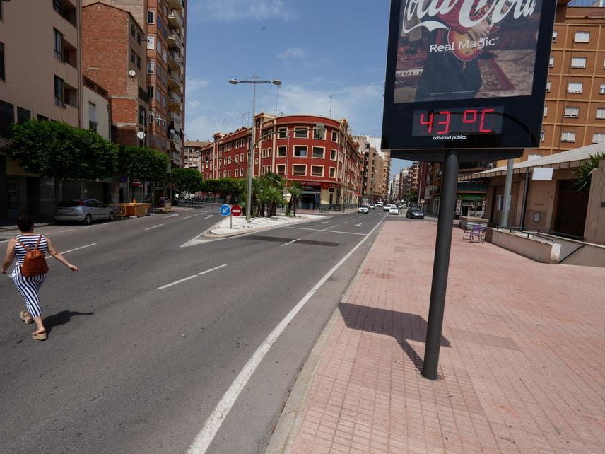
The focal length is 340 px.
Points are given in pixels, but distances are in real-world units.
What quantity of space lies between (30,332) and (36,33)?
2538 centimetres

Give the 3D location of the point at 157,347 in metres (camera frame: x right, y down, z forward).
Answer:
(-1.97, 1.63, 4.49)

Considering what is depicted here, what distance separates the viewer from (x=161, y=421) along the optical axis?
3043 mm

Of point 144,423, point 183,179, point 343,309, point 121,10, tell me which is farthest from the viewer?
point 183,179

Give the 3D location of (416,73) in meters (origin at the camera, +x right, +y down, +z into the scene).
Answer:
(1.28, -1.73, 3.98)

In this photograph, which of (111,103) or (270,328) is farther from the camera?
(111,103)

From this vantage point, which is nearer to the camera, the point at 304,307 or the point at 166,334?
the point at 166,334

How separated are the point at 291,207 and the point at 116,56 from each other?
81.9 feet

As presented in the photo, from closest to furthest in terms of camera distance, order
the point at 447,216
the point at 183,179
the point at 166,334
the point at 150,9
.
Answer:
the point at 447,216 < the point at 166,334 < the point at 150,9 < the point at 183,179

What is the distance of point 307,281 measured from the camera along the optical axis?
8.74 m

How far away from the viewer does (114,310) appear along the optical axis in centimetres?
571

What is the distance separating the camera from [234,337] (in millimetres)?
4989

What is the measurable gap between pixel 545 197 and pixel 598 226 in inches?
314

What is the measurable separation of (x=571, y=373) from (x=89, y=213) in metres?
23.1

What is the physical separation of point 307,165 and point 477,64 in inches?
2106

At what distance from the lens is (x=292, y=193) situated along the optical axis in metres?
37.8

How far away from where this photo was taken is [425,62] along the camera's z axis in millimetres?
3925

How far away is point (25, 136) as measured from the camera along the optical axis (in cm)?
1801

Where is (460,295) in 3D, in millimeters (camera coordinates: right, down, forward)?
(3431, 1518, 7709)

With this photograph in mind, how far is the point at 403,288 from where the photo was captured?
821cm

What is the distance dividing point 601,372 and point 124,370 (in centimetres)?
575

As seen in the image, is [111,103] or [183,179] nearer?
[111,103]

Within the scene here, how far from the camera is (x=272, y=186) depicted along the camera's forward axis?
33.0 meters
